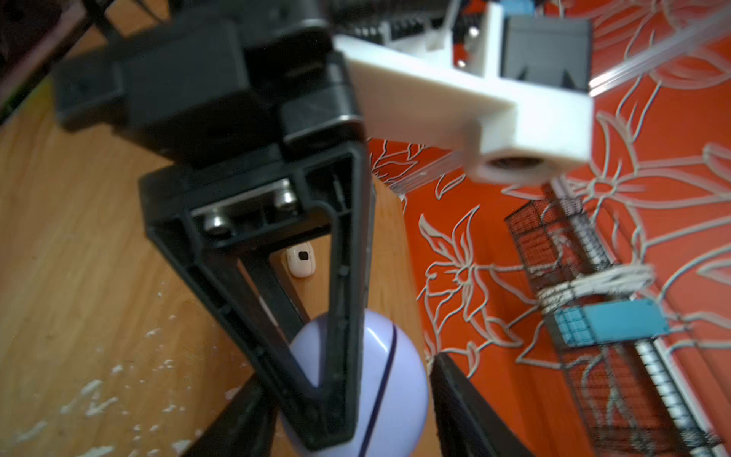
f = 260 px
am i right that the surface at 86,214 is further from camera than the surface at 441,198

No

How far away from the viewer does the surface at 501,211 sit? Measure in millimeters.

660 mm

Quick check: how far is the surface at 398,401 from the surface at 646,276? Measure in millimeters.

546 mm

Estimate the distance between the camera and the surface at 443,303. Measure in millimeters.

671 mm

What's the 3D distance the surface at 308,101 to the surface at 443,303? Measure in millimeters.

693 mm

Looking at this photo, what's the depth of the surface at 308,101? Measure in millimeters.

63 mm

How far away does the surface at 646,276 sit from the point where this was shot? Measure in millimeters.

402 mm

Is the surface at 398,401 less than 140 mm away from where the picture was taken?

Yes

